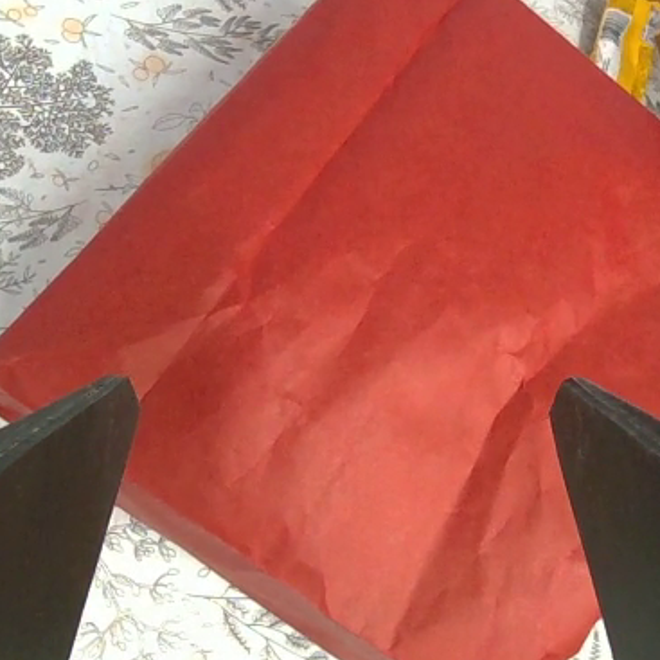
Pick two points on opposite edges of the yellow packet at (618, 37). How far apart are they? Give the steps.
True size ≈ 5.0 cm
Opposite edges: (597, 31), (653, 49)
Size in the image = √((653 − 597)² + (49 − 31)²) = 59 px
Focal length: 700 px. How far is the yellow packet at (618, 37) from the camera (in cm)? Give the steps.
Distance = focal length × true size ÷ size in the image = 700 × 5.0 ÷ 59 = 59.3 cm
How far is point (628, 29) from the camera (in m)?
0.56
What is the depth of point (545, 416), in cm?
30.2
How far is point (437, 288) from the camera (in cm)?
29.7
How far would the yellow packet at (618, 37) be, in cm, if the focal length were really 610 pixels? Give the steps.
Distance = focal length × true size ÷ size in the image = 610 × 5.0 ÷ 59 = 51.7 cm
